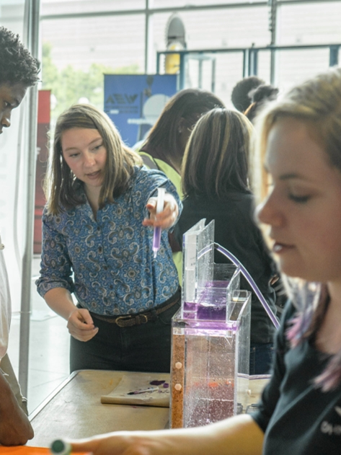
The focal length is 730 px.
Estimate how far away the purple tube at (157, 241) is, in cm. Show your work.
Endpoints: (158, 227), (155, 256)
True span ≈ 8.3 cm
Span in the image = √((158 - 155)² + (256 - 227)²) = 29 px
Depth = focal length × true span / span in the image = 730 × 8.3 / 29 = 208.9 cm
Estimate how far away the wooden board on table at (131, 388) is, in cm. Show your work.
Endpoints: (101, 396), (169, 400)
True span ≈ 17.5 cm
Span in the image = √((169 - 101)² + (400 - 396)²) = 68 px
Depth = focal length × true span / span in the image = 730 × 17.5 / 68 = 187.9 cm
